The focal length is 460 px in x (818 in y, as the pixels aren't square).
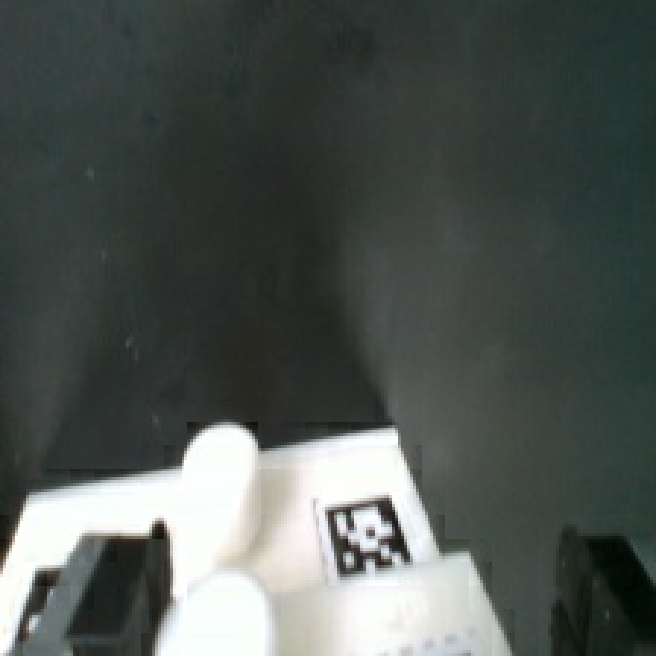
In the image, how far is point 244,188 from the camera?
12.9 centimetres

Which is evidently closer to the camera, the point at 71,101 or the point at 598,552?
the point at 598,552

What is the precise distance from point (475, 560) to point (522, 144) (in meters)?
0.088

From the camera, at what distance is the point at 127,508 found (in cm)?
13.3

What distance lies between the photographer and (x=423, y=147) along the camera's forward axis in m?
0.138

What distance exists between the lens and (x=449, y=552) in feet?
0.567

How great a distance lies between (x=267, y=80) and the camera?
0.410ft

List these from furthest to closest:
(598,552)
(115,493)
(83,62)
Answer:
(115,493) > (83,62) > (598,552)

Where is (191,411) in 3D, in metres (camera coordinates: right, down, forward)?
(-0.042, 0.015, 0.140)

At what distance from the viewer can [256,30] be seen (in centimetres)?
12.2

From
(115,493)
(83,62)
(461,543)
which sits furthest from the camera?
(461,543)

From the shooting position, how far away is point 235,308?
136 millimetres

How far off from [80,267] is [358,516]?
85mm

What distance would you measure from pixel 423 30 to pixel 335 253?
0.142 feet

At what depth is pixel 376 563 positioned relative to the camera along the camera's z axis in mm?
121

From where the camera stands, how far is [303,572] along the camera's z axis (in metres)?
0.118

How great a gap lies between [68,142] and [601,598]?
0.129 meters

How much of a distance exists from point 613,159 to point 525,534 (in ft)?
0.271

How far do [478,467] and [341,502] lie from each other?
60mm

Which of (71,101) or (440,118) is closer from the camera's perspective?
(71,101)

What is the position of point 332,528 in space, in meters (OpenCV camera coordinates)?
(0.000, 0.032, 0.128)

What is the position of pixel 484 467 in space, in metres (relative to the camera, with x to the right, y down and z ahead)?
(0.055, 0.029, 0.168)

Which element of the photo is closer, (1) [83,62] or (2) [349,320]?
(1) [83,62]
